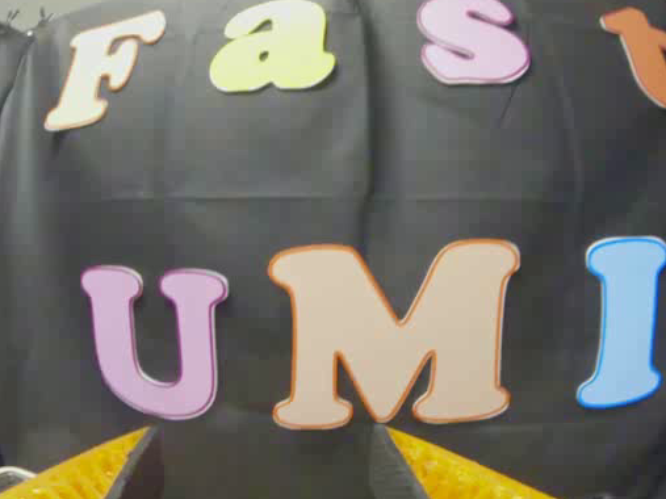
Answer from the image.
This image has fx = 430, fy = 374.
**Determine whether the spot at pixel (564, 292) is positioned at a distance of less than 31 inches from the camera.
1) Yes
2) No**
1

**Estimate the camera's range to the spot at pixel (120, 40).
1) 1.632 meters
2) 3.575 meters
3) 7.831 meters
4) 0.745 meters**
4

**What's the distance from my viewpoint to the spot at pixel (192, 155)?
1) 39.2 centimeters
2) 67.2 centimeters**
2

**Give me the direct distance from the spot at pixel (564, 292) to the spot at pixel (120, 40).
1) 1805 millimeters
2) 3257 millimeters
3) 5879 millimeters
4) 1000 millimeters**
4

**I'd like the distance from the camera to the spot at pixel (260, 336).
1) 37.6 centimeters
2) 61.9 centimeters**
2

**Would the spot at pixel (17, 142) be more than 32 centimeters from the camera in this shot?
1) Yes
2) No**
1

